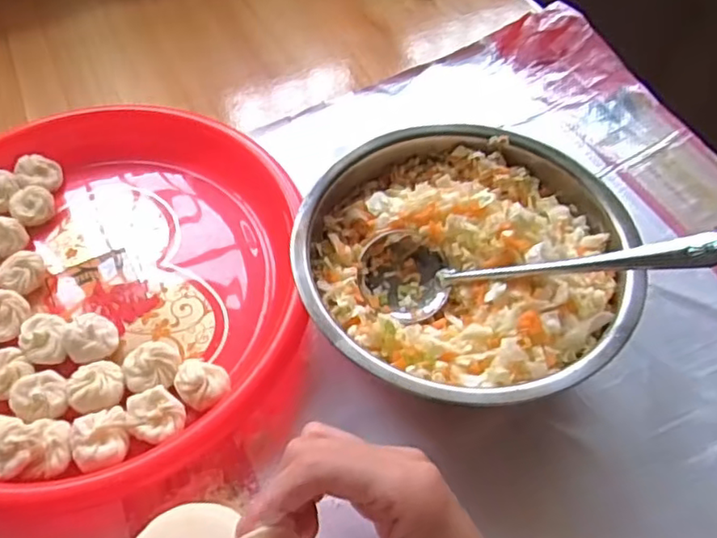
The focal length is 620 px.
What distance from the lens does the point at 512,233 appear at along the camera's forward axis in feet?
1.150

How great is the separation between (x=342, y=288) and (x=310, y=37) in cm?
33.8

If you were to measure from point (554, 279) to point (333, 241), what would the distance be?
0.128 metres

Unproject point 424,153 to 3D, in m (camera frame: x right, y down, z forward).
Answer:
(0.043, -0.077, 0.414)

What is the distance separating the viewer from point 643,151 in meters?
0.496

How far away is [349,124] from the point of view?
1.677 ft

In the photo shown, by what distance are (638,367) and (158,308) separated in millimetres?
299

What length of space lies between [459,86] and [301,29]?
173 mm

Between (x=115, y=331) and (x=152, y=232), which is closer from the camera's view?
(x=115, y=331)

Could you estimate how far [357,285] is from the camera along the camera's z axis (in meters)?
0.359

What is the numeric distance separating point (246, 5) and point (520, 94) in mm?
289

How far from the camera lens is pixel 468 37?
570 millimetres

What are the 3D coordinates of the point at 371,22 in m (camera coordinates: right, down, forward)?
(0.012, -0.243, 0.610)

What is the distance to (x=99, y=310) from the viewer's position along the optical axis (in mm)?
399

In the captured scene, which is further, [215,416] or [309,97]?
[309,97]

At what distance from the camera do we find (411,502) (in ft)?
0.810

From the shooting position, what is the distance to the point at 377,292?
36.4 centimetres

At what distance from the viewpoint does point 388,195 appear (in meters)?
0.398

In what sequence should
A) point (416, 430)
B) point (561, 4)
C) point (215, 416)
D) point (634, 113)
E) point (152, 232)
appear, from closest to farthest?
point (215, 416) < point (416, 430) < point (152, 232) < point (634, 113) < point (561, 4)

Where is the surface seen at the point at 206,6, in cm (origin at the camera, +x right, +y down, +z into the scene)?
(-15.6, -26.9, 61.9)

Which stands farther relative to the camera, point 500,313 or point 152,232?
point 152,232

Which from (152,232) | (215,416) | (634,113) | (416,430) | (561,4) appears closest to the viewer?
(215,416)
